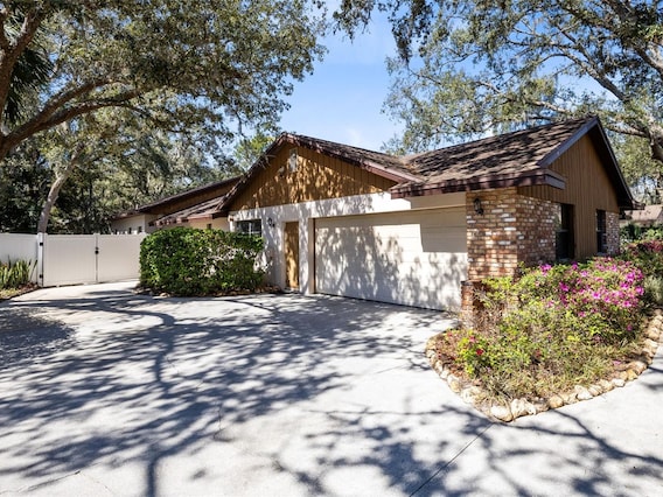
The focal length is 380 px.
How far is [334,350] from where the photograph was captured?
5.75 metres

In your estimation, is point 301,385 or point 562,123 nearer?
point 301,385

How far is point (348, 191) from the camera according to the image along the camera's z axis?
32.8 feet

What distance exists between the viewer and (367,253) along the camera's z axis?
999cm

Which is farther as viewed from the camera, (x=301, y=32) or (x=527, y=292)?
(x=301, y=32)

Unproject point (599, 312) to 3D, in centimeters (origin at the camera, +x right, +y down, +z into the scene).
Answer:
(350, 83, 484)

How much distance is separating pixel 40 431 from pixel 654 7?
12.2 metres

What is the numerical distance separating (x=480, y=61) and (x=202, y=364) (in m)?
12.4

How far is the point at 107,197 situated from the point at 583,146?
106 ft

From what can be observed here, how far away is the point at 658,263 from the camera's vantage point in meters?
9.24

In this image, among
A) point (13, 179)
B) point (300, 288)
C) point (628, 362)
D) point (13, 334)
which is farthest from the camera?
point (13, 179)

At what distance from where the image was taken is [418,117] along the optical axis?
64.8ft

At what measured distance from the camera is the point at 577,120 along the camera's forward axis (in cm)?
919

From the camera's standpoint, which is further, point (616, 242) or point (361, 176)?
point (616, 242)

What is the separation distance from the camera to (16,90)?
8584 mm

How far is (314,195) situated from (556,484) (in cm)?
918

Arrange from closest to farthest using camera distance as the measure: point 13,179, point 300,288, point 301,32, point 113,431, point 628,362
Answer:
point 113,431 < point 628,362 < point 301,32 < point 300,288 < point 13,179

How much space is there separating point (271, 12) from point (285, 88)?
1605 millimetres

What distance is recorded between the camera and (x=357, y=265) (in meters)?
10.2

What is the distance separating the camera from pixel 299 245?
38.4ft

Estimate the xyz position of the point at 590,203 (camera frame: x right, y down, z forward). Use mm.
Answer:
(7145, -1241, 10262)

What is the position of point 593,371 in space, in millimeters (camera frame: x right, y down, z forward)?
(2831, 1330, 4010)

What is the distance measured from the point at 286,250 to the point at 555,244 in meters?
7.48
